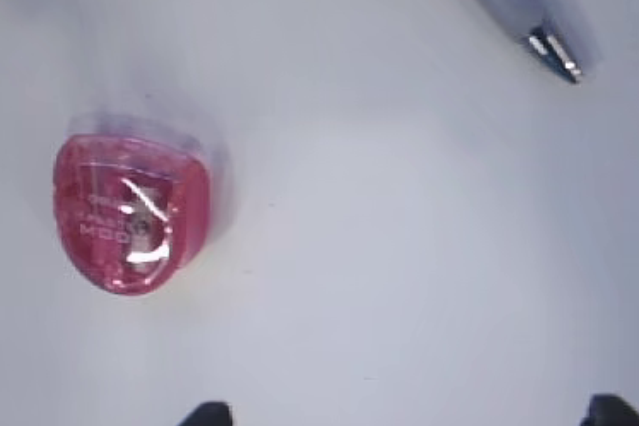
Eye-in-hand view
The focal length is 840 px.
- true width of the sharpener at <134, 211>: 3.9 cm
